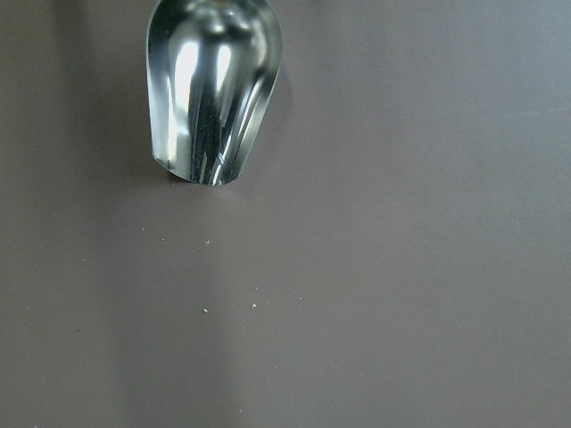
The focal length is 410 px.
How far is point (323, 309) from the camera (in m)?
0.333
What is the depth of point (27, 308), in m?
0.336
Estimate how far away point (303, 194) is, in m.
0.332
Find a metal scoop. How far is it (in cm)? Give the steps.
Location: (212, 49)
Edges: (149, 92), (270, 92)
Size in pixels = 270 − 149 = 121 px
Physical size ≈ 8.8 cm
Depth = focal length × physical size / size in pixels = 410 × 8.8 / 121 = 29.8 cm
